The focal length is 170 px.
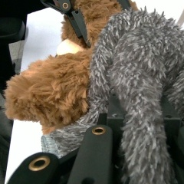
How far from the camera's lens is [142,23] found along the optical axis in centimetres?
11.3

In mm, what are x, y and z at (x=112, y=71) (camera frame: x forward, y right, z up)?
(95, 12, 12)

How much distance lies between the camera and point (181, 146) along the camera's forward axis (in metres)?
0.062

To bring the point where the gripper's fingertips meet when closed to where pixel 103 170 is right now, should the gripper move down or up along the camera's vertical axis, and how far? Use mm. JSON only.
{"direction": "down", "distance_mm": 18}

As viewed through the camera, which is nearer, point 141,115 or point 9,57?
point 141,115

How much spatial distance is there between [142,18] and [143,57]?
4.6cm

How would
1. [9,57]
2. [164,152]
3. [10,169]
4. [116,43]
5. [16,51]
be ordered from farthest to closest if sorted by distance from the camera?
[16,51], [9,57], [10,169], [116,43], [164,152]

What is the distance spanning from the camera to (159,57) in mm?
88

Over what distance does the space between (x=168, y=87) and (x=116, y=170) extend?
5.8 centimetres

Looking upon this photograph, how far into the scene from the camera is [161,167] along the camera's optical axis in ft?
0.191

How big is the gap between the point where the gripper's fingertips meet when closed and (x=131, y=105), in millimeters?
35

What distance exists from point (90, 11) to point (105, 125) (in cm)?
15.8

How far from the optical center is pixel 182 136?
63 millimetres

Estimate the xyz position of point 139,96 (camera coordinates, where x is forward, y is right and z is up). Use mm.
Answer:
(76, 22, -2)

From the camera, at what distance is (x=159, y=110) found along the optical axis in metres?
0.072

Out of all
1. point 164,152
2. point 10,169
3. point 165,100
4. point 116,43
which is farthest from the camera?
point 10,169

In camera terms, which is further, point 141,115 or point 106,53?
point 106,53

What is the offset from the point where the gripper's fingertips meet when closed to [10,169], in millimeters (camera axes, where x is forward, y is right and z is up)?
(129, -133, -95)

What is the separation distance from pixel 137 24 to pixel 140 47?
34 millimetres

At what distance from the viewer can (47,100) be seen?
0.484 feet

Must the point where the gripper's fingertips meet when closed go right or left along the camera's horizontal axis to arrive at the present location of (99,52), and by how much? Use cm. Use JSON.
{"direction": "left", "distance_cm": 2.2}

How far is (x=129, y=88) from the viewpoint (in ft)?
0.265

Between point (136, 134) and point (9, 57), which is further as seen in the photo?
point (9, 57)

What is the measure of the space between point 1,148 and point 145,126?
1.161 ft

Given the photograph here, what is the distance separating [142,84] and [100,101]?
0.109 feet

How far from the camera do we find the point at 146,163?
59mm

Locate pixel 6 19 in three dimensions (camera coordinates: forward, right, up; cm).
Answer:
(44.2, -20.4, 17.6)
